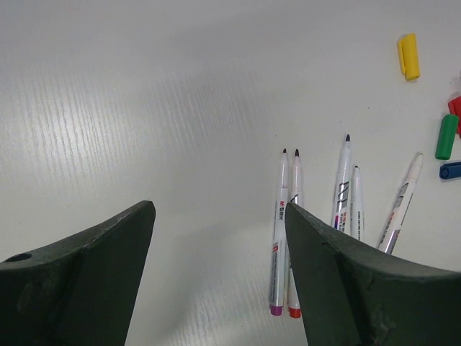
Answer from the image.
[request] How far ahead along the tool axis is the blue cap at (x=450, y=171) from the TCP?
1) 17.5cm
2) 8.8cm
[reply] 2
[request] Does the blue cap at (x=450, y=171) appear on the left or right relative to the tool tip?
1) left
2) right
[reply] 2
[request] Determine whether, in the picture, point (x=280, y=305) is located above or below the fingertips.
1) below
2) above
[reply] 1
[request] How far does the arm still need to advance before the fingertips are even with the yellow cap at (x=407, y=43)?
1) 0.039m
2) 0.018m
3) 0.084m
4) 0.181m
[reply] 4
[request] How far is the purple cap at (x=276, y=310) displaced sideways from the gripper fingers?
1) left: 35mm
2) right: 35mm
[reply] 2
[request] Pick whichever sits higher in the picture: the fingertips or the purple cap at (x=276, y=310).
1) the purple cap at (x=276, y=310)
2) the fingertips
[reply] 2
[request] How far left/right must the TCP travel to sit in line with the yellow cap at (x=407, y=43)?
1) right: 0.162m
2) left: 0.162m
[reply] 1
